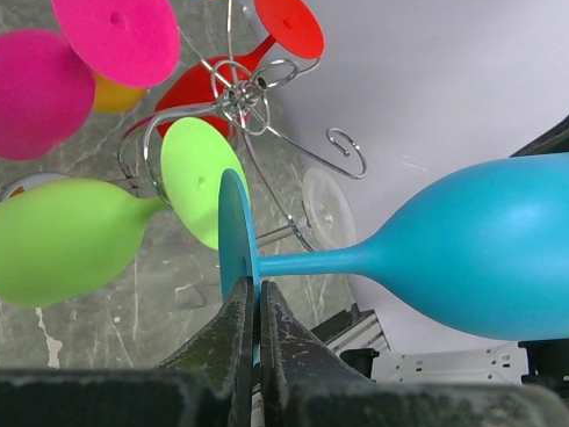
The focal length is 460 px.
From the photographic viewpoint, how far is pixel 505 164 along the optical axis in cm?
18.7

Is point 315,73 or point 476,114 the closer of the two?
point 476,114

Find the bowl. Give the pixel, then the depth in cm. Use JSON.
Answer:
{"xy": [519, 246], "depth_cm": 16.6}

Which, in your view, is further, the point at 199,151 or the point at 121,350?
the point at 121,350

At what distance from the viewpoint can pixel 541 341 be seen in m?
0.522

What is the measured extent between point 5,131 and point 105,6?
12.9 cm

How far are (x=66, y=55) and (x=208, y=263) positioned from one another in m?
0.432

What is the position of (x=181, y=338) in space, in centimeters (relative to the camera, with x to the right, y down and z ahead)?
(-13.6, 16.5, 58.9)

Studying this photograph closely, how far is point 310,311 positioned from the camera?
0.810 meters

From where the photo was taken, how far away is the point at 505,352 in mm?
544

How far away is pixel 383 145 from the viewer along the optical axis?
897 mm

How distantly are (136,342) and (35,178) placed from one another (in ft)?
0.740

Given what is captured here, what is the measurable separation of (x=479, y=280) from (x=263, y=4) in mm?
279

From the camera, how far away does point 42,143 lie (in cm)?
32.0

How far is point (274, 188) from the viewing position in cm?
85.5

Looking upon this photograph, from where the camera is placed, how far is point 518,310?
171 mm

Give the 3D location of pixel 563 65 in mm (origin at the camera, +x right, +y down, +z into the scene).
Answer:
(425, -225, 714)

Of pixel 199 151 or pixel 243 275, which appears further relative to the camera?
pixel 199 151
